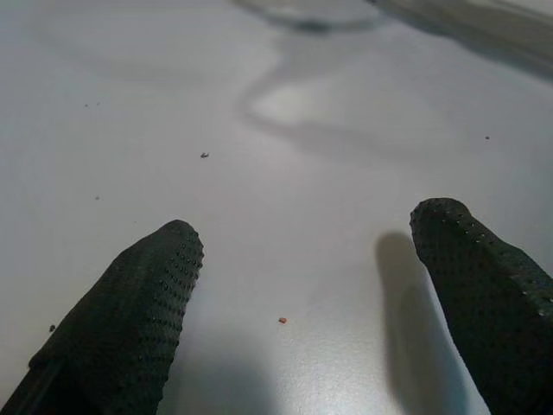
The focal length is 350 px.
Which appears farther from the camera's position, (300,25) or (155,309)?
(300,25)

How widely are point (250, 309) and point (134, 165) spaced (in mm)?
70

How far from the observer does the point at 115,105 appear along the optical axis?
0.148 meters

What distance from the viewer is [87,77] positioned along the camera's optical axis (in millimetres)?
157

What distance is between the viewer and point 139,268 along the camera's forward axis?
0.070 m

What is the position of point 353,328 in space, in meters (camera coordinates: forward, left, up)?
(0.102, -0.022, -0.035)

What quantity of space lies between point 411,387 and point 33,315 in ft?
0.347

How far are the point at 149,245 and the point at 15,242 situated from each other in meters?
0.064

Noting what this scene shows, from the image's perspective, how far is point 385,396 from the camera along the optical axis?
0.303 feet

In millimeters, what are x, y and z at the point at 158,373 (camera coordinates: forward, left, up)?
(71, 24, -33)

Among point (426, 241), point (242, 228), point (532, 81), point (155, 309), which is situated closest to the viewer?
point (155, 309)

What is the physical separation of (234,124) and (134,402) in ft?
0.354

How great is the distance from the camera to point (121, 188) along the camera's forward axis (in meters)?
0.125

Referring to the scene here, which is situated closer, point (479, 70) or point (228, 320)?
point (228, 320)

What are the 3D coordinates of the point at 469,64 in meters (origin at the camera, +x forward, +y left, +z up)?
(0.182, -0.099, 0.075)

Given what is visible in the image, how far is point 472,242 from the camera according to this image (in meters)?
0.073

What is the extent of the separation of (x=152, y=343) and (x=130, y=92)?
121 mm

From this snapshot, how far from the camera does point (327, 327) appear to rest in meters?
0.102

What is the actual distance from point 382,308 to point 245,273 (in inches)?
1.67

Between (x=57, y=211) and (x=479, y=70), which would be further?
(x=479, y=70)

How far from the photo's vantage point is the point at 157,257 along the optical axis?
2.93 inches

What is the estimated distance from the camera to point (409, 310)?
0.104m

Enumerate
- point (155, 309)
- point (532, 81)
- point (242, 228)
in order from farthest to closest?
point (532, 81)
point (242, 228)
point (155, 309)
